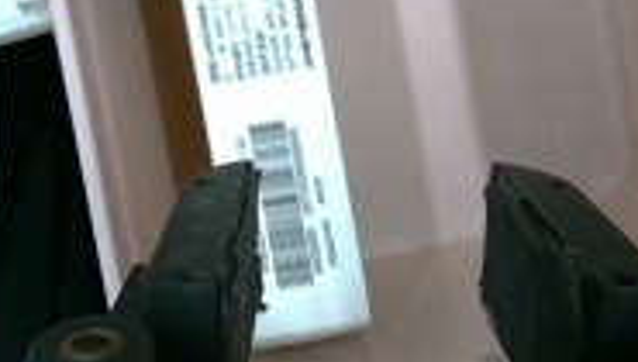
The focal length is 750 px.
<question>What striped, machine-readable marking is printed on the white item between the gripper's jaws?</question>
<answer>Barcode</answer>
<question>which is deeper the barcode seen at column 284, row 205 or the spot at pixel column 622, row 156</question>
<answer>Of the barcode seen at column 284, row 205 and the spot at pixel column 622, row 156, the more distant from the viewpoint is the spot at pixel column 622, row 156.</answer>
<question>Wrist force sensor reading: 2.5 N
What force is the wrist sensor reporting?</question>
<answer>The wrist sensor is reporting a force of 2.5 N.</answer>
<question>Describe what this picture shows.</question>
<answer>Two gripper jaws are open above a pinkish bin holding a narrow white item with printed text and a barcode.</answer>
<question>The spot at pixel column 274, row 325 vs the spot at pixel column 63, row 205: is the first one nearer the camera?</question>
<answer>yes</answer>
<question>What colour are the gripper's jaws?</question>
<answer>The gripper's jaws are black.</answer>
